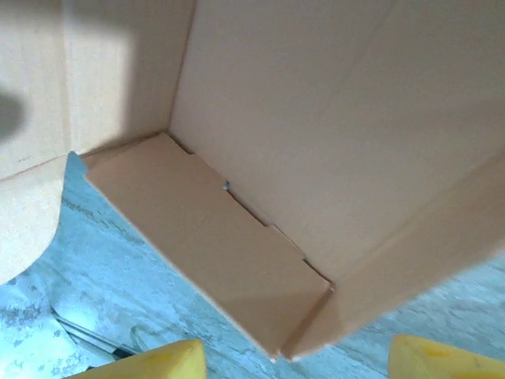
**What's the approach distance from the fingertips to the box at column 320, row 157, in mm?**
50 mm

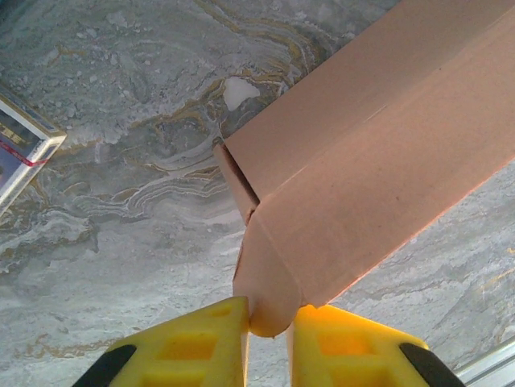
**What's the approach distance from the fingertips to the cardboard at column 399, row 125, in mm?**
25 mm

